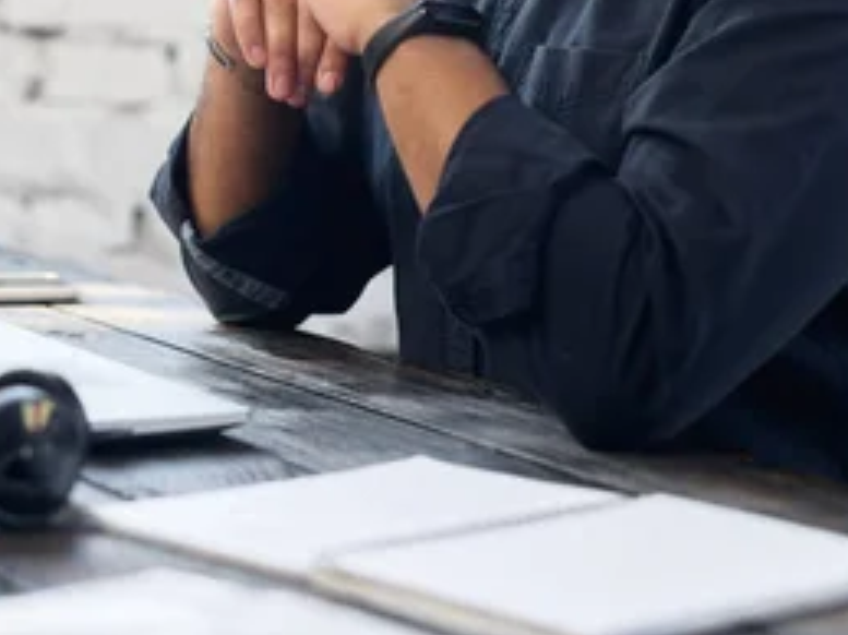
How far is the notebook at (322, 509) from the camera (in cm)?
107.7
